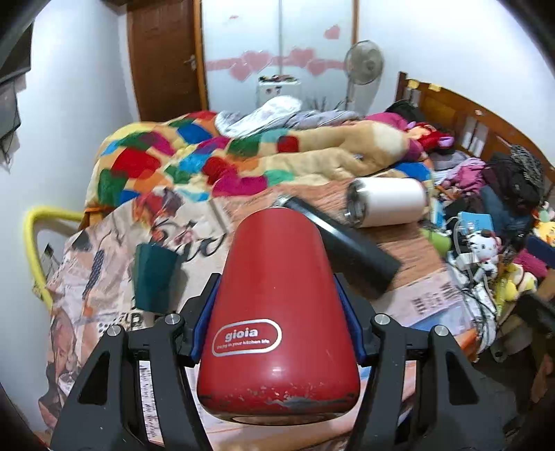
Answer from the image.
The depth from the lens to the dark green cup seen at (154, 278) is 23 centimeters.
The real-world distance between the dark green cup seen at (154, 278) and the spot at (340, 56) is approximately 241 centimeters.
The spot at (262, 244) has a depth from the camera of 10 centimeters.
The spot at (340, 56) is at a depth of 163 centimeters.
